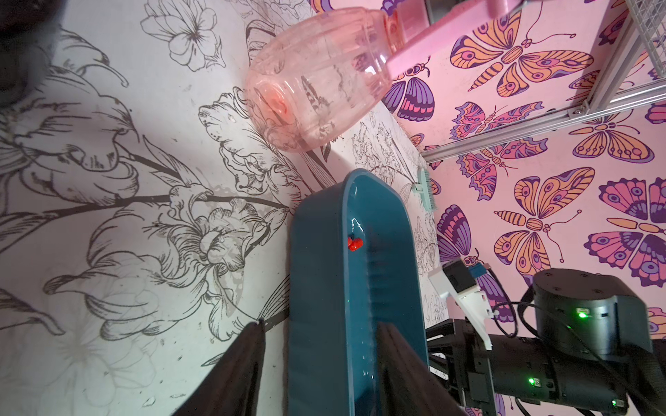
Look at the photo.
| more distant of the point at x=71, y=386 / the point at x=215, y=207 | the point at x=215, y=207 |
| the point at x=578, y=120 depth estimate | 59.5 centimeters |
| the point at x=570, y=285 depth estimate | 23.3 centimeters |
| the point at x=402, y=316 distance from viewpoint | 25.7 centimeters |
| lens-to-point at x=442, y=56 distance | 44.6 centimeters |
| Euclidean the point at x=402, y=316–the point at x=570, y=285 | 16.7 centimeters |
